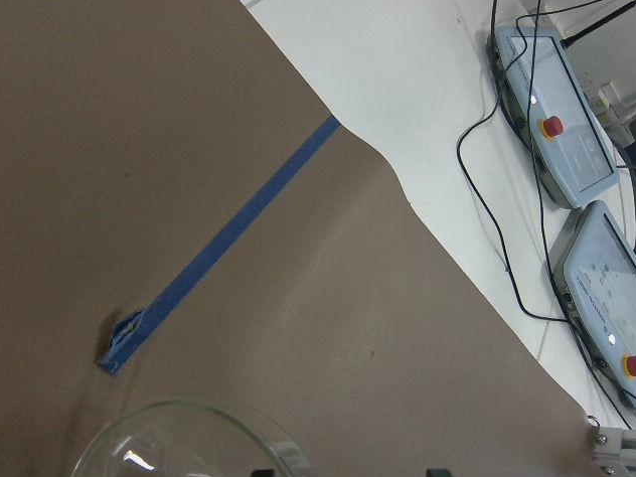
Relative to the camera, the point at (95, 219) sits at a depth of 23 cm.
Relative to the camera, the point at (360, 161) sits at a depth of 33 cm.
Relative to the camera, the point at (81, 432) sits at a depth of 20 cm.
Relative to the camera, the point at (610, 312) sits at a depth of 67 cm.
